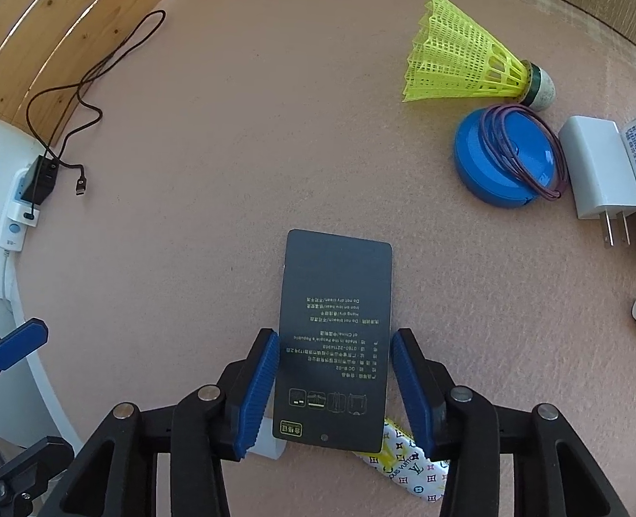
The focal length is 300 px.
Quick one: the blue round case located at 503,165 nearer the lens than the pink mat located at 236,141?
yes
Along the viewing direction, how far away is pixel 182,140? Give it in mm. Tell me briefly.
It's roughly 190 millimetres from the lens.
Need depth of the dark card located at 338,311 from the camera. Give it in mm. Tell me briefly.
It's 130 millimetres away.
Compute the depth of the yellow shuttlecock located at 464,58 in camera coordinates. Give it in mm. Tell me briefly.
About 96 millimetres.
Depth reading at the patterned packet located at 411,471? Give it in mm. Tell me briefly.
Roughly 105 millimetres.
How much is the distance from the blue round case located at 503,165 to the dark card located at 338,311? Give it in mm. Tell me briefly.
approx 98 millimetres
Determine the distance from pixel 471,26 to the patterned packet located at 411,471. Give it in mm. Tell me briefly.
Roughly 203 millimetres in a straight line.
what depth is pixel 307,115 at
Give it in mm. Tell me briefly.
It's 160 millimetres away.
